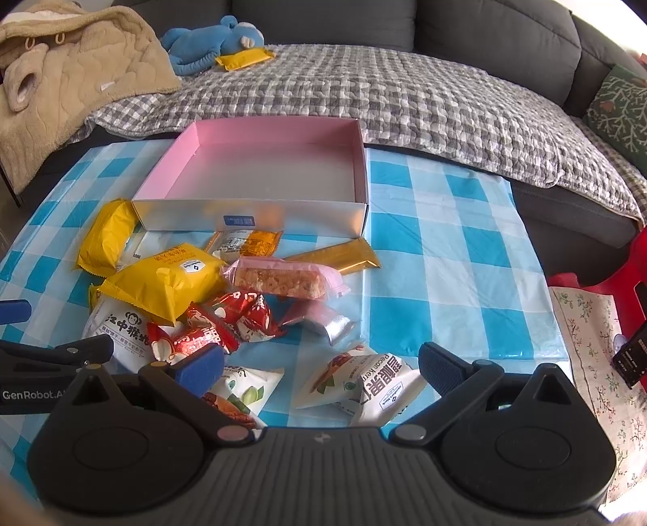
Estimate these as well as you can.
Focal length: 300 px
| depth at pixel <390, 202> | 14 inches |
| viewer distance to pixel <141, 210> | 11 inches |
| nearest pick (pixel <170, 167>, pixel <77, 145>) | pixel <170, 167> |
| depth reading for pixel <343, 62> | 22 inches |
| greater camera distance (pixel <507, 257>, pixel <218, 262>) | pixel <507, 257> |
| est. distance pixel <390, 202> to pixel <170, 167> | 11 inches |
